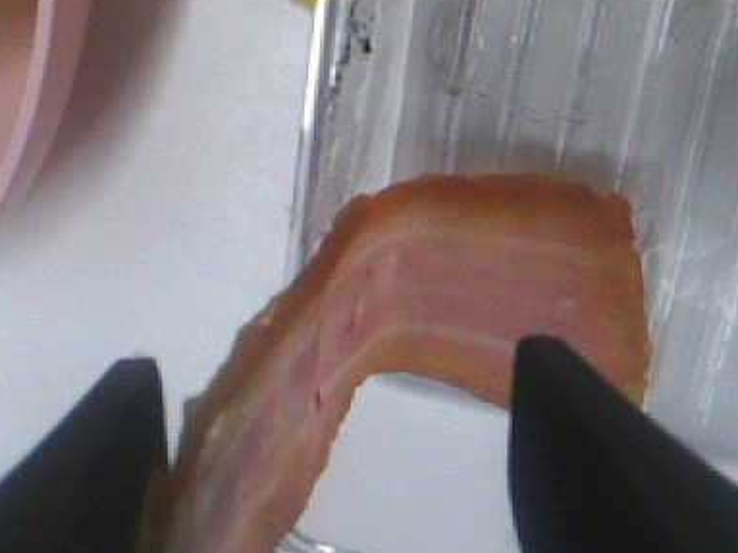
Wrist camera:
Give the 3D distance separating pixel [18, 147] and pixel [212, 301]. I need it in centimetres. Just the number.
6.3

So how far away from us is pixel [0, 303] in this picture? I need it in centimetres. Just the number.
22.4

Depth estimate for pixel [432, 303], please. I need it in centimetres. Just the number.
17.7

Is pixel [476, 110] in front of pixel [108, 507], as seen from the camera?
no

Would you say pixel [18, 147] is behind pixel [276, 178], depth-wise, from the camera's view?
no

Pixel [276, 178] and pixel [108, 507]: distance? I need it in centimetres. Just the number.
11.4

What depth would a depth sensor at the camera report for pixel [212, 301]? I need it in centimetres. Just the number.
21.3

